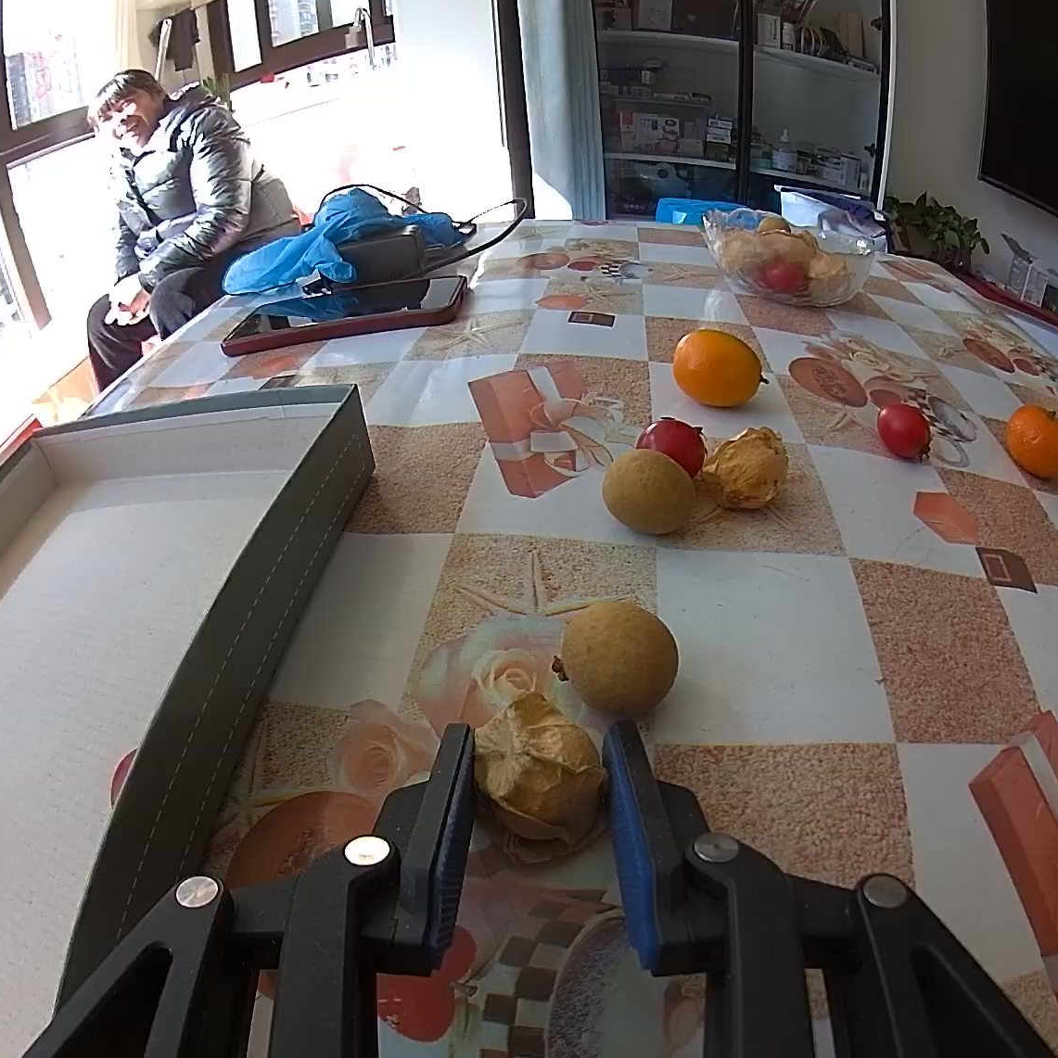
[request] As a diptych made by cutting this image in two, which panel shows the small orange fruit at (719,371), right or left?
[reply] Right
[request] Suppose a laser rangefinder on the camera measures both. Which reflection returns later, the round brown fruit at (621,660) or the small orange fruit at (719,371)?
[reply] The small orange fruit
[request] Which side of the image centre has room free of the small orange fruit at (719,371), left or right?
[reply] Left
[request] If the camera faces along -z, as in OpenGL, which would have the smaller z coordinate, the round brown fruit at (621,660) or the small orange fruit at (719,371)?
[reply] The small orange fruit
